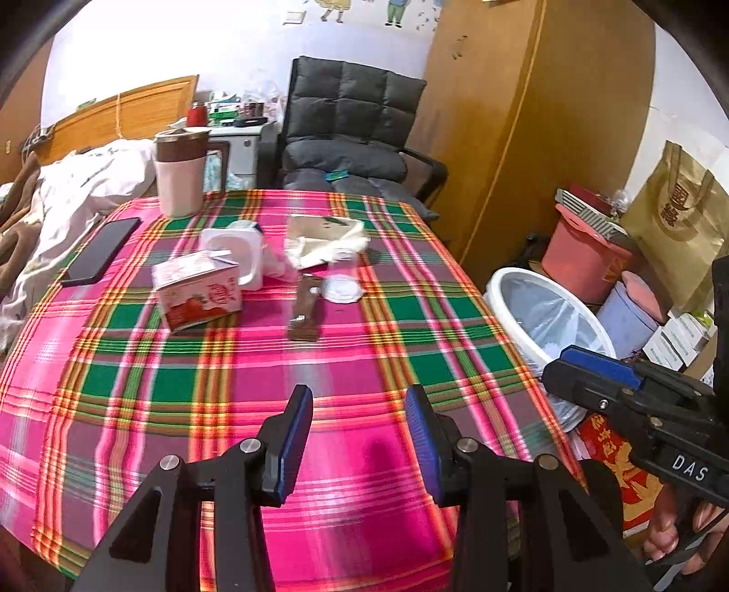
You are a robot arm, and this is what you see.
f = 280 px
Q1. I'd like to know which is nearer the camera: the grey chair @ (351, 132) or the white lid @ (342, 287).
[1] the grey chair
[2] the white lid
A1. 2

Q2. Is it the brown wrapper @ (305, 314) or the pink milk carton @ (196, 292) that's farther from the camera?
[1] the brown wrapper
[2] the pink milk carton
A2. 1

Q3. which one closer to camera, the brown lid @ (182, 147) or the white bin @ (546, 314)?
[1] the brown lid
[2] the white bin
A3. 1

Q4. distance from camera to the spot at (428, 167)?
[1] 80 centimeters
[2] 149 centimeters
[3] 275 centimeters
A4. 1

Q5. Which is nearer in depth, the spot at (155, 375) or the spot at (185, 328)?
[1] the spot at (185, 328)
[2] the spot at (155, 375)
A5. 2

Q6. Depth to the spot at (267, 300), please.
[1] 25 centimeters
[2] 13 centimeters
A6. 1

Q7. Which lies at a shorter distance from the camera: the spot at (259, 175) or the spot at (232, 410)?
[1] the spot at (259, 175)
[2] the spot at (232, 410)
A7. 2

